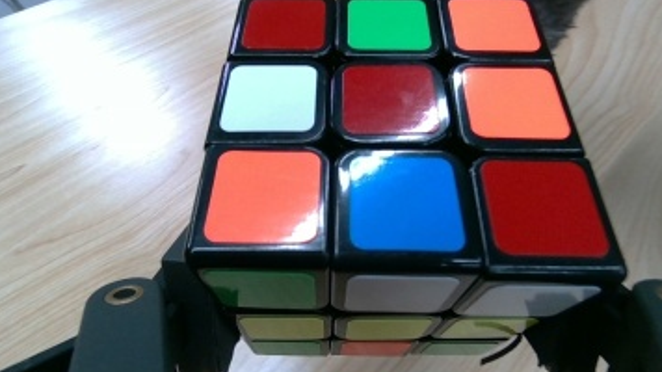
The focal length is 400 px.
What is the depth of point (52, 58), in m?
0.294
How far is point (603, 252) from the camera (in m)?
0.063
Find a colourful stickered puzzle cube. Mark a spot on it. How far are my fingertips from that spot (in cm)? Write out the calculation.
Where the fingertips would meet: pixel (365, 233), depth: about 11.2 cm
Colourful stickered puzzle cube: pixel (402, 233), depth: about 6.3 cm
Ahead = object depth - fingertip depth = 6.3 - 11.2 = -4.9 cm
Right of the fingertips: about 0.1 cm
Down from the fingertips: about -0.3 cm
Total distance = sqrt(ahead^2 + right^2 + down^2) = sqrt((-4.9)^2 + 0.1^2 + (-0.3)^2) = 4.9 cm
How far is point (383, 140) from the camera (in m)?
0.072
